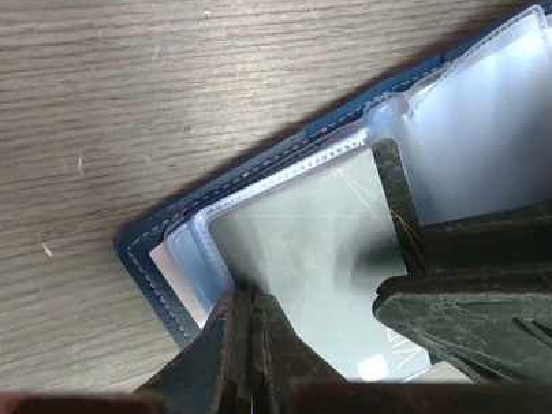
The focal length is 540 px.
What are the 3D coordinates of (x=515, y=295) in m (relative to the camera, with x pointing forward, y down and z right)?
(0.127, 0.021, 0.057)

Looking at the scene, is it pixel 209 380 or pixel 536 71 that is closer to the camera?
pixel 209 380

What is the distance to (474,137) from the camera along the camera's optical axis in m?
0.158

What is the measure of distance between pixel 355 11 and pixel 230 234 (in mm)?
65

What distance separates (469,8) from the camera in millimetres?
152

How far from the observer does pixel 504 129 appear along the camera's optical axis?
0.161 metres

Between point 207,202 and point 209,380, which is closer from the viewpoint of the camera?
point 209,380

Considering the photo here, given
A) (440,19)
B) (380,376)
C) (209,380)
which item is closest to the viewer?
(209,380)

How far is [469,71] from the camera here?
15.1 centimetres

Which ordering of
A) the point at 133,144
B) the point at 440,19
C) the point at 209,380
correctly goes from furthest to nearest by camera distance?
the point at 440,19, the point at 133,144, the point at 209,380

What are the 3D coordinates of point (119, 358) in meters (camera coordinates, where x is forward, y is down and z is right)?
(0.147, 0.043, -0.044)

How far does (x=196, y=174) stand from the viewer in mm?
136

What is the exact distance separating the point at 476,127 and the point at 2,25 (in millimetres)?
124

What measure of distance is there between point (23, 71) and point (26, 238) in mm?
38

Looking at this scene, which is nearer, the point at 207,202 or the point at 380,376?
the point at 207,202

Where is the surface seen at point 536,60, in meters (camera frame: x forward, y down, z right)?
(0.158, -0.042, 0.075)

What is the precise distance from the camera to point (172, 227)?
13.5cm

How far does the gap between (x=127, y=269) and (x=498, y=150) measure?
113mm

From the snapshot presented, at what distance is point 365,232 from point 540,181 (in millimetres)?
63

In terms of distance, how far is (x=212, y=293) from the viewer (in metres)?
0.145

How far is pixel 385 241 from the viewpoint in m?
0.156

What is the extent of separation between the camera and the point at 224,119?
0.134m

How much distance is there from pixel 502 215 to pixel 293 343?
0.083m
